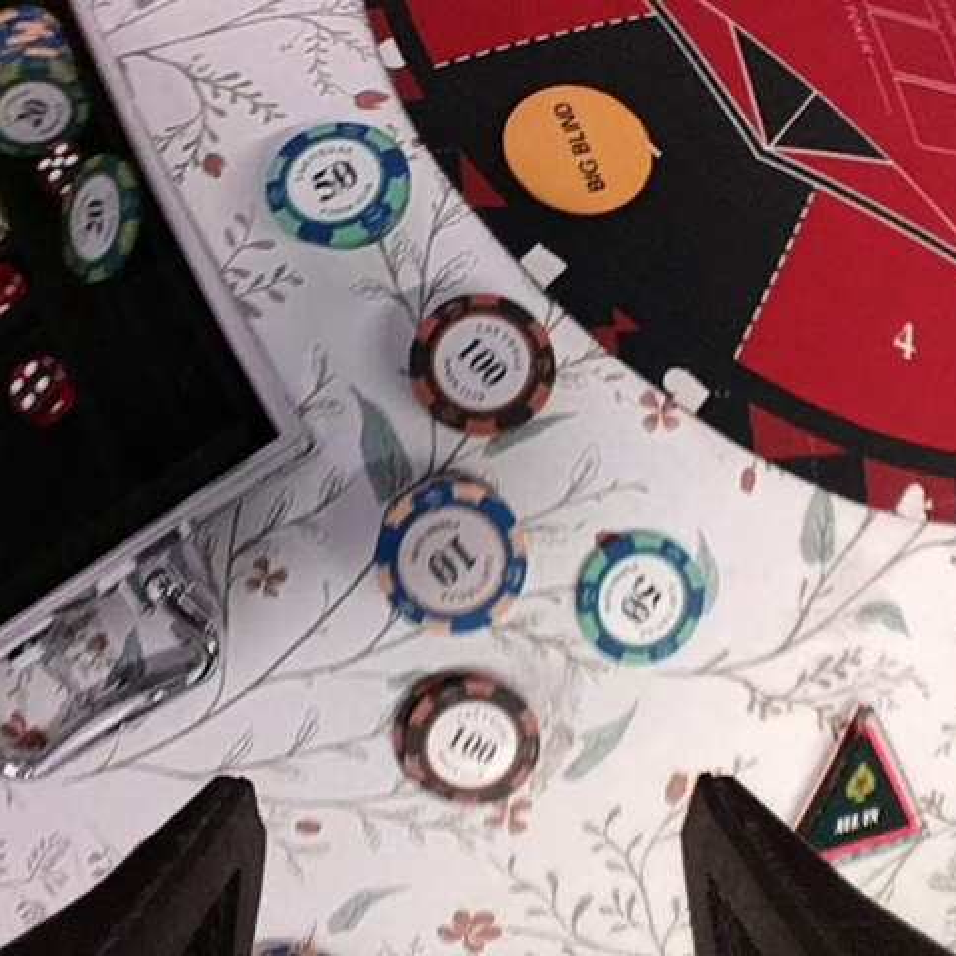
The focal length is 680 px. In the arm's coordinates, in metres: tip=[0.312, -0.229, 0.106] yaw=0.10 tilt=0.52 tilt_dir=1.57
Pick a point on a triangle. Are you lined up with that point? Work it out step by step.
Triangle: at (863, 807)
Where the gripper would land: (453, 676)
Gap right in the picture ≈ 0.142 m
Gap up in the picture ≈ -0.058 m
Picture right, in the arm's axes = (cos(yaw), sin(yaw)) = (cos(0.10), sin(0.10)) = (0.995, 0.100)
Picture up, in the arm's axes = (-sin(yaw), cos(yaw)) = (-0.100, 0.995)
Move = gap right · picture right + gap up · picture up = 0.142 · (0.995, 0.100) + (-0.058) · (-0.100, 0.995) = (0.147, -0.044) m
New position = tip + move = (0.312, -0.229) + (0.147, -0.044) = (0.459, -0.273) m
Length of the move = √(0.147² + (-0.044)²) = 0.153 m
Lined up (within 0.02 m)? 0.153 ≥ 0.02, so no
